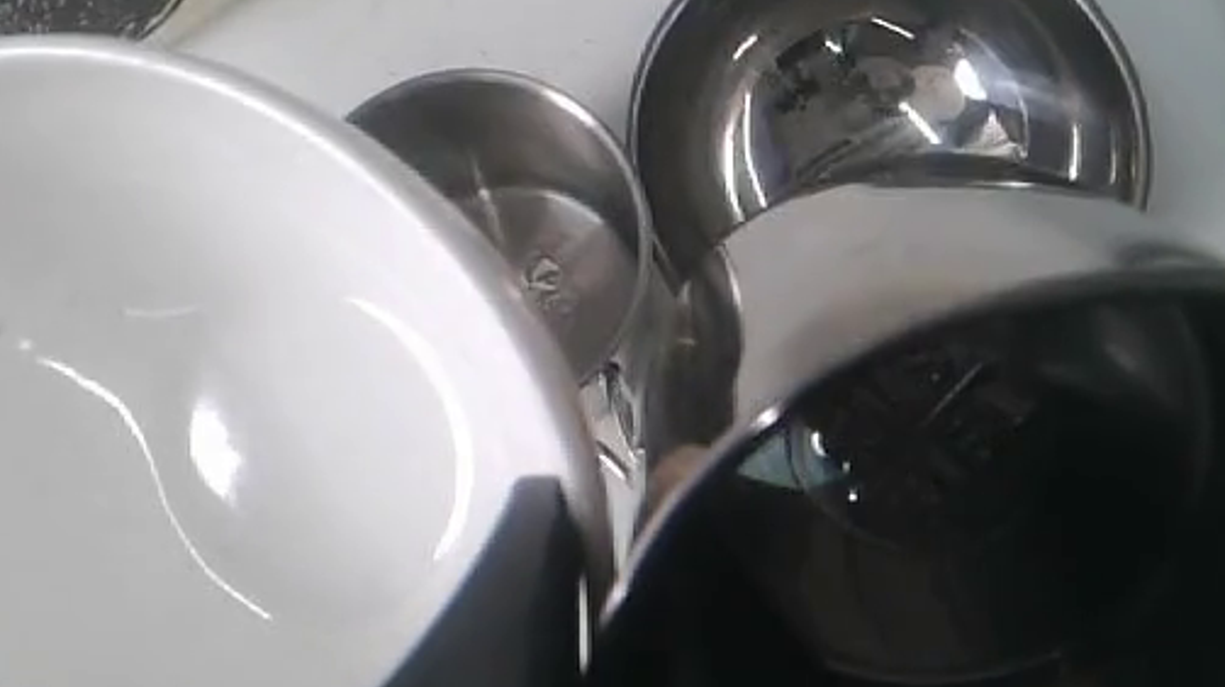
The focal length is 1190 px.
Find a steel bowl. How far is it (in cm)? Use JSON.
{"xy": [877, 42], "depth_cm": 30.5}
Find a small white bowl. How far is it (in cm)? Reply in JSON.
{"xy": [186, 398], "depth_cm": 15.6}
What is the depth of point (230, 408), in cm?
15.4
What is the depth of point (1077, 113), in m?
0.285
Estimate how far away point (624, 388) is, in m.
0.326
